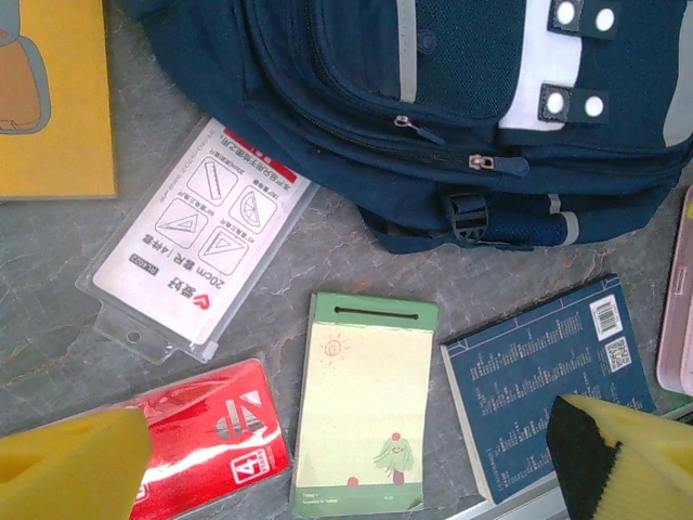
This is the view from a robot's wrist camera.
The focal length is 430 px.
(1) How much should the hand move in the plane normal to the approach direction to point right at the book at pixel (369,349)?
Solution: The gripper should go 0.6 inches to the right and 4.2 inches down.
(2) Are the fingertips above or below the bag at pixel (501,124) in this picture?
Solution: In the picture, the fingertips are below the bag at pixel (501,124).
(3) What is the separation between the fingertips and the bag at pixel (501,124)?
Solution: Something like 10.3 inches.
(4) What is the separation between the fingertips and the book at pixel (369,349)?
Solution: Something like 7.8 inches.
